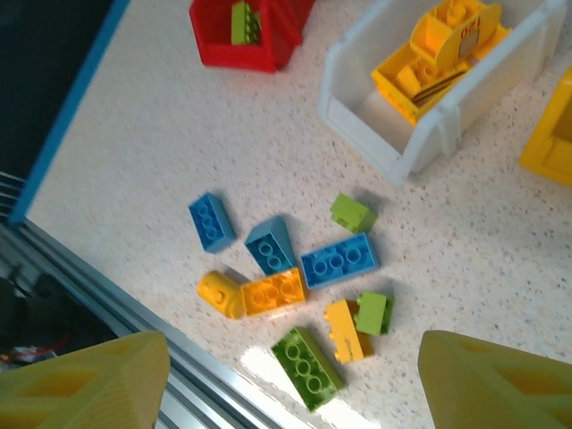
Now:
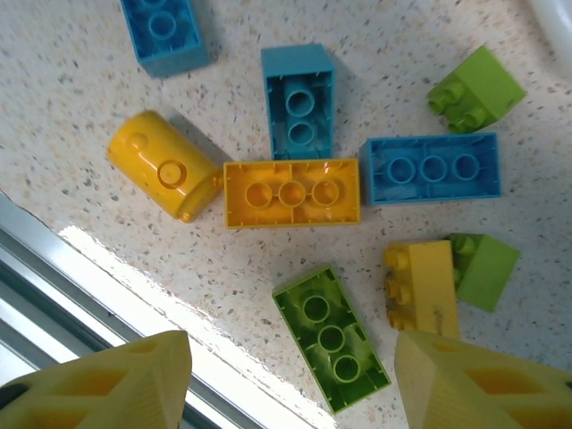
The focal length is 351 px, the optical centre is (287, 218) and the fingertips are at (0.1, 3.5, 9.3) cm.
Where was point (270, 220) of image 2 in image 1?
[265, 309]
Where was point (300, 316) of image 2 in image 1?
[287, 358]
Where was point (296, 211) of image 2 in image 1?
[277, 301]
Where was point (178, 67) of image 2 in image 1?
[224, 246]
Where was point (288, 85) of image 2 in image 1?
[259, 243]
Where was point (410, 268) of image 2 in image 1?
[329, 319]
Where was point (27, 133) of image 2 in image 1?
[174, 293]
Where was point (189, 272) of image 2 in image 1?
[243, 345]
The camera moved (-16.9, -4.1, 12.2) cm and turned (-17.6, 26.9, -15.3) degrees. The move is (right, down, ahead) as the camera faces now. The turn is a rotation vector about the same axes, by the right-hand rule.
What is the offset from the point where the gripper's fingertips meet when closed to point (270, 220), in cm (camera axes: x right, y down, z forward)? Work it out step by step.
In image 1: (265, 309)
Lens distortion: small
Corrected for the turn = (265, 309) rotated by (17.6, -26.9, 15.3) degrees = (72, 169)
Disparity in x = 72 - 270 = -198 px
Pixels from centre = 72 - 287 = -215 px
Depth = (focal length * move right - pixels from centre * move ahead) / disparity = (351 * (-16.9) - (-215) * 12.2) / (-198) = (-5931.9 - (-2623)) / (-198) = -3308.9 / (-198) = 16.7 cm
Right of the camera = (x - centre x) * depth / focal length = (270 - 287) * 16.7 / 351 = -0.8 cm
Down from the camera = (y - centre y) * depth / focal length = (220 - 218) * 16.7 / 351 = 0.1 cm
Offset = (right, down, depth) - fingertips = (-0.8, 0.1, 16.7) - (0.1, 3.5, 9.3) = (-0.9, -3.4, 7.4) cm
Is that point where the fingertips would close? no
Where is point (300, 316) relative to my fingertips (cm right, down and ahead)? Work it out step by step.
In image 1: (287, 358)
Lens distortion: small
Corrected for the turn = (287, 358) rotated by (17.6, -26.9, 15.3) degrees = (90, 225)
Disparity in x = 90 - 300 = -210 px
Pixels from centre = 90 - 287 = -197 px
Depth = (focal length * move right - pixels from centre * move ahead) / disparity = (351 * (-16.9) - (-197) * 12.2) / (-210) = (-5931.9 - (-2403.4)) / (-210) = -3528.5 / (-210) = 16.8 cm
Right of the camera = (x - centre x) * depth / focal length = (300 - 287) * 16.8 / 351 = 0.6 cm
Down from the camera = (y - centre y) * depth / focal length = (316 - 218) * 16.8 / 351 = 4.7 cm
Offset = (right, down, depth) - fingertips = (0.6, 4.7, 16.8) - (0.1, 3.5, 9.3) = (0.5, 1.2, 7.5) cm
Is that point where the fingertips would close? no
